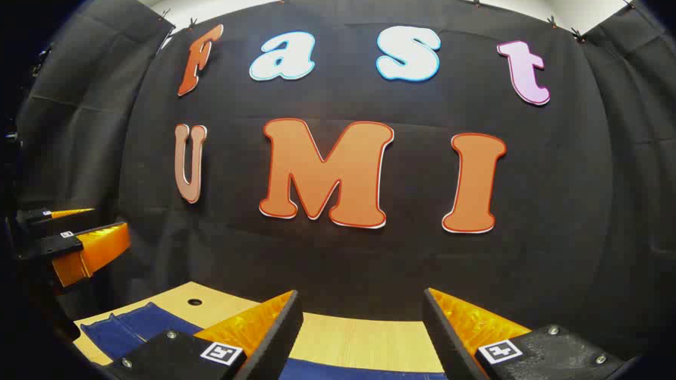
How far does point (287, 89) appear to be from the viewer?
65.9 centimetres

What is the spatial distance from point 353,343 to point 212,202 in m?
0.660

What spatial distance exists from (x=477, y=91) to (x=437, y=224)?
454mm

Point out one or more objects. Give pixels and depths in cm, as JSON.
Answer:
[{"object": "light wooden desk", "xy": [364, 343], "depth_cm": 56.2}]

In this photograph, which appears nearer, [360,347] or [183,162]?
[360,347]

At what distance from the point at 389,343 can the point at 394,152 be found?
0.621 m

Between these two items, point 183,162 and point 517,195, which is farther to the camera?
point 183,162

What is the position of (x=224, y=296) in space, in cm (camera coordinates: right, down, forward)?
(-44.1, 45.7, 76.8)

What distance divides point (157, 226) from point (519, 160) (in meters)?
1.292

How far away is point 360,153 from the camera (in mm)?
633

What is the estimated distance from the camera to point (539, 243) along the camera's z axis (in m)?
0.563

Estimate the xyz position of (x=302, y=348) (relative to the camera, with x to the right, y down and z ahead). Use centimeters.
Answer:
(-10.9, 48.8, 52.4)

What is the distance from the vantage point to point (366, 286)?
683mm

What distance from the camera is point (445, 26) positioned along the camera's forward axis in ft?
1.794

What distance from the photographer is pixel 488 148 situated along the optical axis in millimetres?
567

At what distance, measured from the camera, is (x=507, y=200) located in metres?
0.574

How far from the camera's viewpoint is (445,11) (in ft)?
1.761

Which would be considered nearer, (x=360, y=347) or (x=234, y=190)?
(x=360, y=347)
